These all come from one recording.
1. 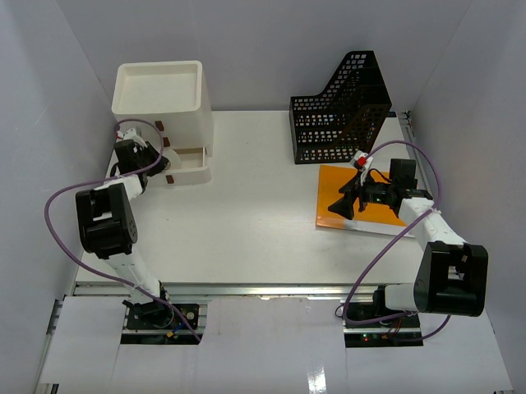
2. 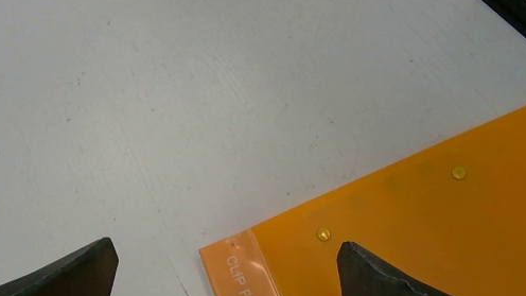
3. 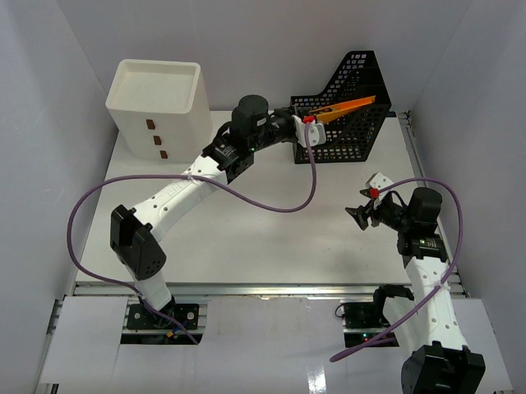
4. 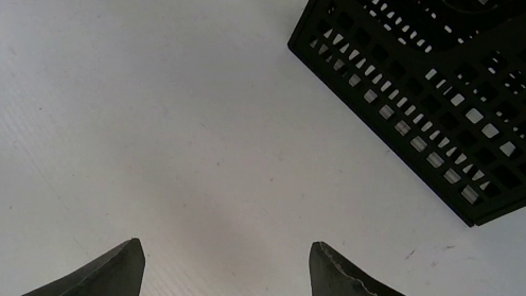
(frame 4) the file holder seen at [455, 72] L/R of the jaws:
right
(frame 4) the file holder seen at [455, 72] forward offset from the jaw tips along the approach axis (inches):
8
